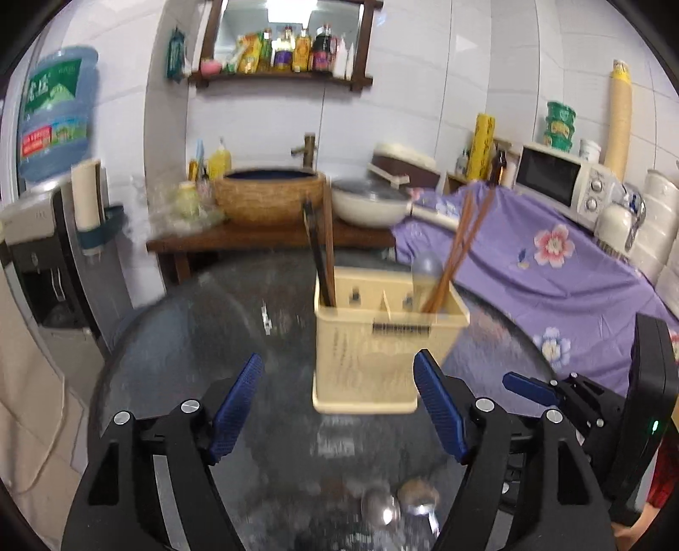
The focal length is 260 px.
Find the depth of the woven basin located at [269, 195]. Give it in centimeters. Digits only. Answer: 68.4
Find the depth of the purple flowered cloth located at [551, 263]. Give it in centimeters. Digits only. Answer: 64.2
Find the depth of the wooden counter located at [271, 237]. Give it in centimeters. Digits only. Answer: 71.6
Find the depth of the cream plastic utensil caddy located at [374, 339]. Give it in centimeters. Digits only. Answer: 22.0
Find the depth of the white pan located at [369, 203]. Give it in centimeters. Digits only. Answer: 75.4
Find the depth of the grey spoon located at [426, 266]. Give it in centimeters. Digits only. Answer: 26.5
